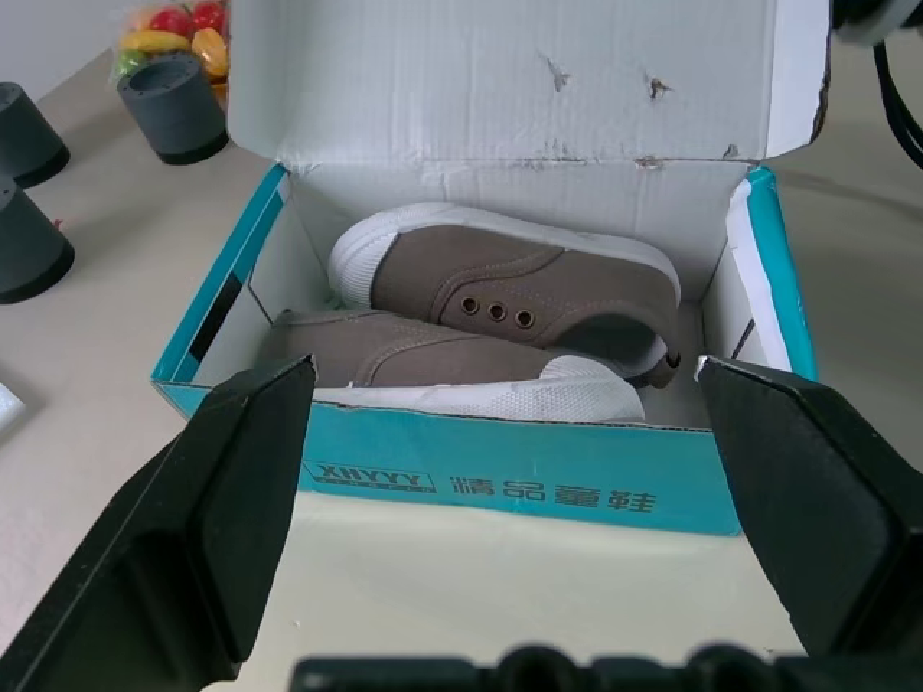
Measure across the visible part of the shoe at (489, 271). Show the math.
Real span ~ 14.7 cm
Endpoints: (346, 232), (677, 324)
Span in the image = sqrt((677 - 346)**2 + (324 - 232)**2) = 344 px
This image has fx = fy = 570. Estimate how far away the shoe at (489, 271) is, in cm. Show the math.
Distance from the camera = focal length * real span / span in the image = 570 * 14.7 / 344 = 24.4 cm
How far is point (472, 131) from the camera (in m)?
0.246
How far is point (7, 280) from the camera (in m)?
0.340
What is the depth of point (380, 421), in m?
0.186
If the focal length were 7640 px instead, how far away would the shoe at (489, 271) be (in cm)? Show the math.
Distance from the camera = focal length * real span / span in the image = 7640 * 14.7 / 344 = 326.5 cm
